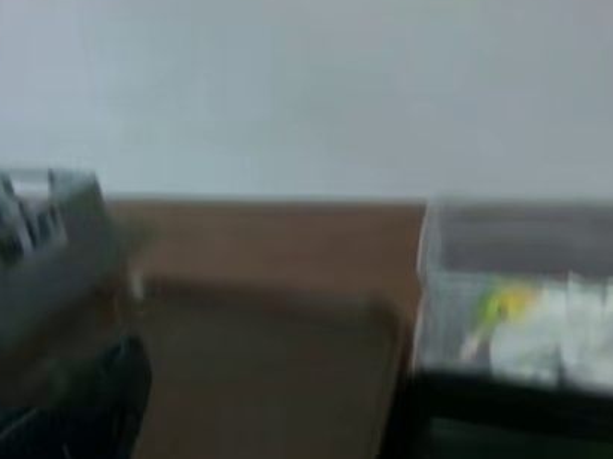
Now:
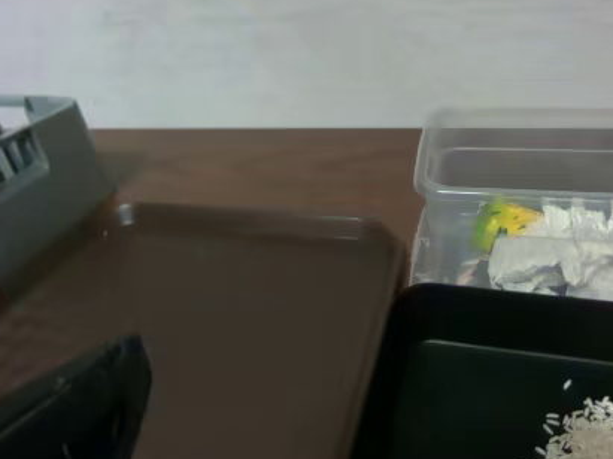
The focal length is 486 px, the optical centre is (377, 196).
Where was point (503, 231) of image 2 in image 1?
[503, 315]
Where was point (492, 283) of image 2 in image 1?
[494, 365]
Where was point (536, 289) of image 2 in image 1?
[536, 372]
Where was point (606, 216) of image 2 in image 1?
[602, 299]
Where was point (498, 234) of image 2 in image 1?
[499, 317]
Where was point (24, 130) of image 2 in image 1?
[47, 205]
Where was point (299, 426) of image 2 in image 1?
out of view
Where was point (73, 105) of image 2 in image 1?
[93, 177]
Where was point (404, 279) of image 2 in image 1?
[407, 358]
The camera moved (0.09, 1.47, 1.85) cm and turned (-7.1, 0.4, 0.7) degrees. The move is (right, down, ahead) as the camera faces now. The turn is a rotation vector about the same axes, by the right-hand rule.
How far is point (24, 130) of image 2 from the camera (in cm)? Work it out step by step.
Same point in image 1: (47, 205)
Lens distortion: small
With the camera's turn undone = (47, 205) rotated by (7.1, -0.4, -0.7) degrees = (40, 149)
Disparity in y = 149 - 130 = 19 px
Pixels from centre = 149 - 196 = -47 px
Depth = (focal length * move down - pixels from centre * move ahead) / disparity = (486 * 1.47 - (-47) * 1.85) / 19 = (714.42 - (-86.95)) / 19 = 801.37 / 19 = 42.2 cm
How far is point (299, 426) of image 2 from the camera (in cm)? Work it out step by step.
Same point in image 1: out of view, so can't triangulate
Estimated depth ≈ 26.6 cm
